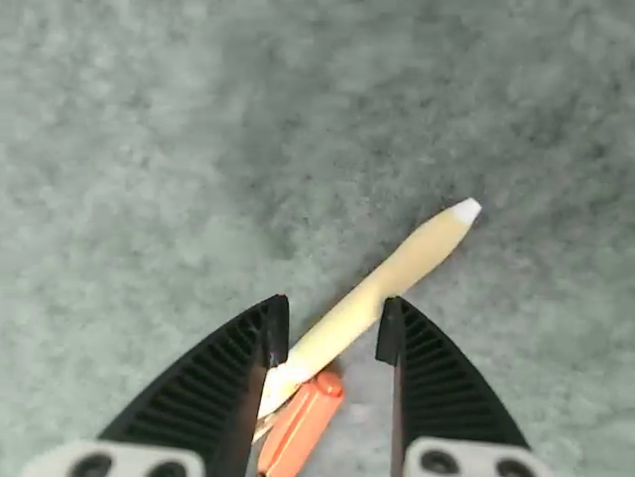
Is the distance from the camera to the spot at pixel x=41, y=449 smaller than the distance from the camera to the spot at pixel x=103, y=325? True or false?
false
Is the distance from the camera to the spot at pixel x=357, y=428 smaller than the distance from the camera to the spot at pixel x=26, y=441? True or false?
true
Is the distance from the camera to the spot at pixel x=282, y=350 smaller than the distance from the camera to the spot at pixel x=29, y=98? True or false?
true
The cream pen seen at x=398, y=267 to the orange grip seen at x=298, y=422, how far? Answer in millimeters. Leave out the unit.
62
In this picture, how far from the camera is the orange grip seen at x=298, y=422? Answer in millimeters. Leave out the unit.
146
